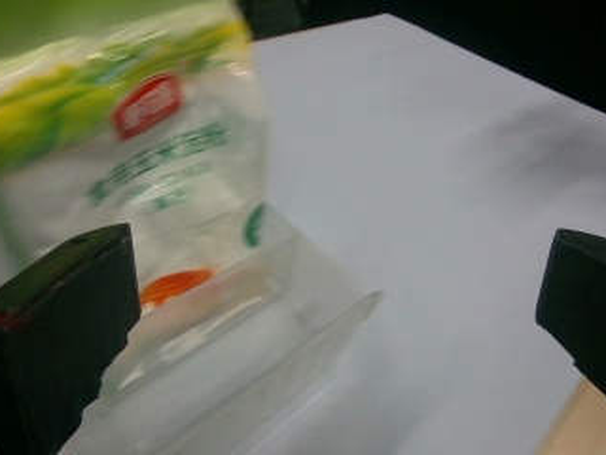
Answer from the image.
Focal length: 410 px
[request] Give me the range from the camera to point 451,315. Give it in m.
[reply] roughly 0.281 metres
[request] Give me the range from the camera to point 343,163. Give it in m.
[reply] roughly 0.387 metres
[request] Give me the range from the camera to point 38,175. Give it in m.
[reply] roughly 0.142 metres
[request] Give me the range from the camera to point 375,336. Give it in m.
[reply] roughly 0.263 metres
[request] Give me the range from the camera to point 99,133. Give it in m.
[reply] roughly 0.149 metres
[request] Give me the range from the camera to point 531,296. Give it in m.
[reply] roughly 0.302 metres
